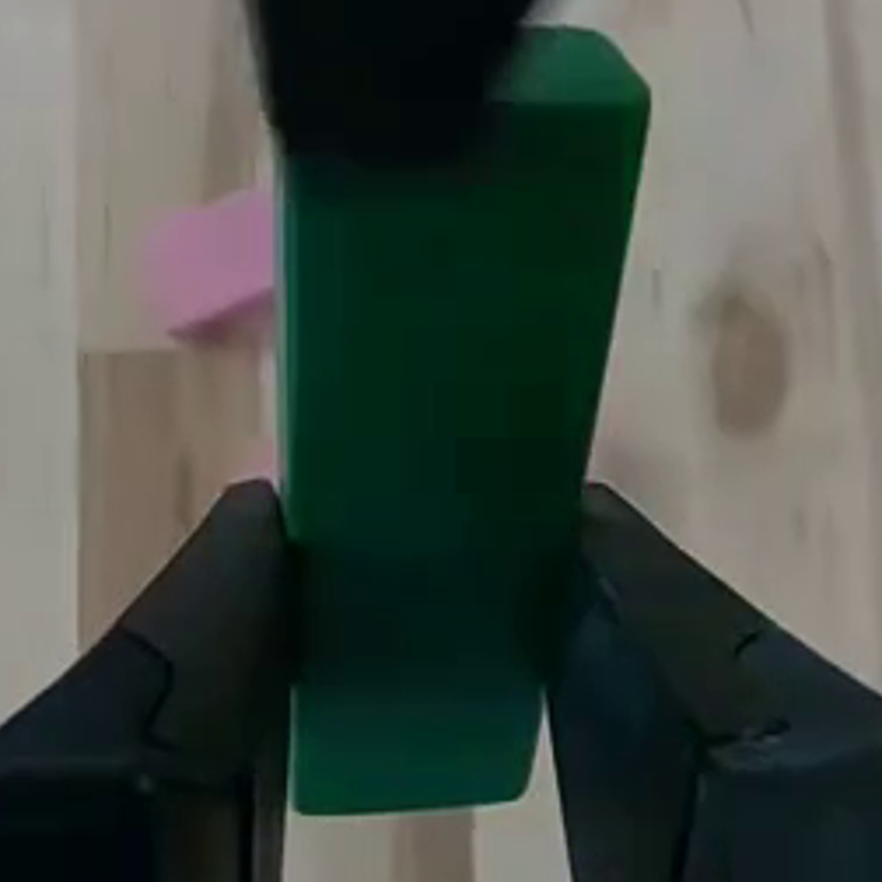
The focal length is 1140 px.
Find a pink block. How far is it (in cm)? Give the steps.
Pixel: (211, 246)
Edges: (197, 210), (237, 322)
Span in the image = sqrt((237 - 197)^2 + (322 - 210)^2) = 119 px
Actual span ≈ 2.7 cm
Depth = focal length * actual span / span in the image = 1140 * 2.7 / 119 = 25.9 cm
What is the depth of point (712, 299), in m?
0.255
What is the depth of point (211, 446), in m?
0.262
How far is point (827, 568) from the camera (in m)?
0.245
